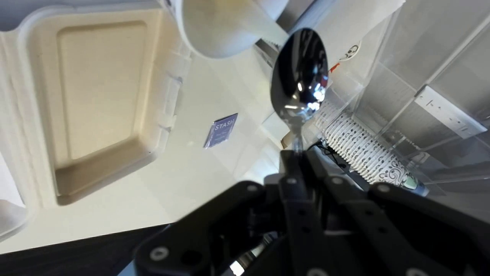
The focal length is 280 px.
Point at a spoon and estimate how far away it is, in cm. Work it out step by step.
Pixel: (300, 71)
Endpoints: (271, 85), (324, 95)
Apparent span = sqrt((324 - 271)^2 + (95 - 85)^2) = 54 px
Actual span: about 3.1 cm
Depth = focal length * actual span / apparent span = 280 * 3.1 / 54 = 16.1 cm
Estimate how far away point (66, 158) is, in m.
0.308
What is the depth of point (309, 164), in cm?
14.7
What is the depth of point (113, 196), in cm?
44.2
